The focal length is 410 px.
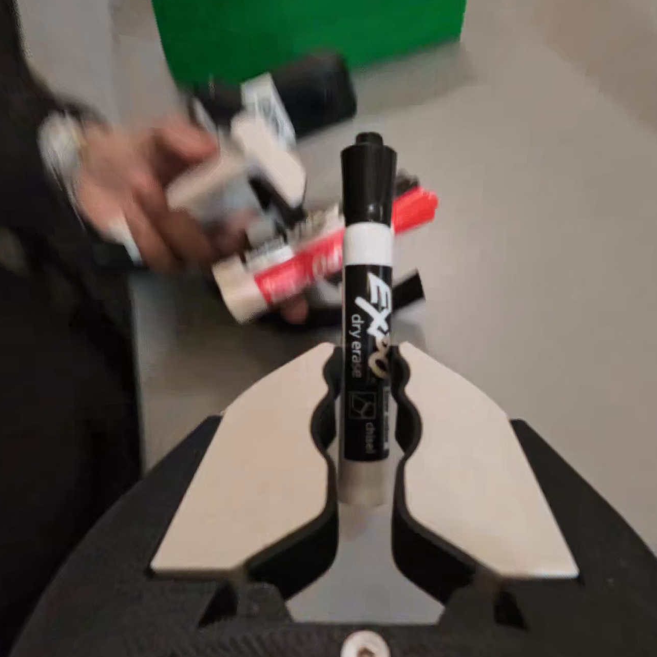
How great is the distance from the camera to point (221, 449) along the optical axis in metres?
0.087

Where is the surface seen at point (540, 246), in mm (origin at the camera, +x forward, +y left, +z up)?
(286, -152, 57)

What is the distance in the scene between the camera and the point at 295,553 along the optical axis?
6.6cm

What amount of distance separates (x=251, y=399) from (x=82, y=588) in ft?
0.163

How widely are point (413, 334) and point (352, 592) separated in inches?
6.04

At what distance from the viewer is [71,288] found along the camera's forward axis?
1.157m

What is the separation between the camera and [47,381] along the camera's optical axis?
0.266 m

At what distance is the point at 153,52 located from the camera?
529 mm

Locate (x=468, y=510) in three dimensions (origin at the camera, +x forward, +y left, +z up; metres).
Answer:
(0.069, -0.026, -0.033)

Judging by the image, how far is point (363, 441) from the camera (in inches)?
5.27

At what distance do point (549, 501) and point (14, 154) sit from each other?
34.0cm

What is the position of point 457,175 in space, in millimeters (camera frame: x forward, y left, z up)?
(338, -107, 120)

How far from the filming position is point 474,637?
47 millimetres

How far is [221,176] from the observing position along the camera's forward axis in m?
0.208

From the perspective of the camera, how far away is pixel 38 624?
0.057 m
